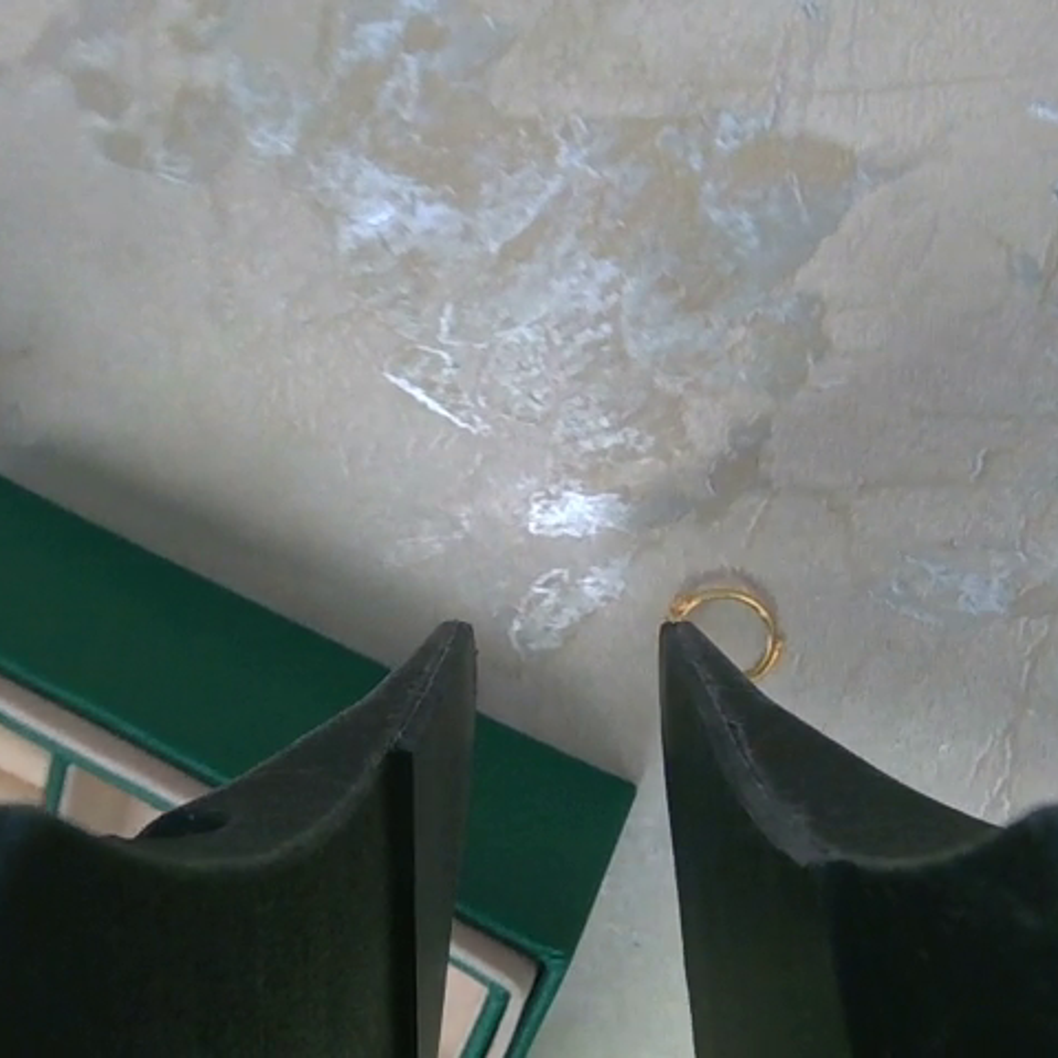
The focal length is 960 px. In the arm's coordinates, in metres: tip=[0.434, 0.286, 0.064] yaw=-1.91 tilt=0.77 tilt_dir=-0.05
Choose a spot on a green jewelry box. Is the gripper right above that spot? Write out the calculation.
Green jewelry box: pixel (100, 684)
Spot straight below the gripper: (630, 583)
Gap right in the picture ≈ -0.085 m
Gap up in the picture ≈ -0.013 m
Picture right, in the arm's axes = (cos(yaw), sin(yaw)) = (cos(-1.91), sin(-1.91)) = (-0.333, -0.943)
Picture up, in the arm's axes = (-sin(yaw), cos(yaw)) = (0.943, -0.333)
Move = gap right × picture right + gap up × picture up = -0.085 × (-0.333, -0.943) + (-0.013) × (0.943, -0.333) = (0.016, 0.084) m
Goal = tip + move = (0.434, 0.286) + (0.016, 0.084) = (0.450, 0.370) m
Distance to move = √(0.016² + 0.084²) = 0.086 m
Lined up (within 0.02 m)? 0.086 ≥ 0.02, so no
